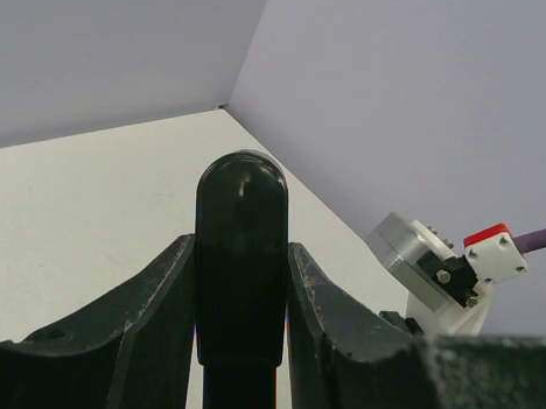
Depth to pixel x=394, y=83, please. Around 74.3 cm.
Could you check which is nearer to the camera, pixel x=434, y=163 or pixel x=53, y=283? Pixel x=53, y=283 is the nearer one.
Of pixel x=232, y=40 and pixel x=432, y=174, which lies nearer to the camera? The closer one is pixel x=432, y=174.
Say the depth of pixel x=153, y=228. About 65.0 cm.
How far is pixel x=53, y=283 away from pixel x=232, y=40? Estimated: 55.5 cm.
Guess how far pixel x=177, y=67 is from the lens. Pixel x=177, y=67 sits about 80.9 cm away.
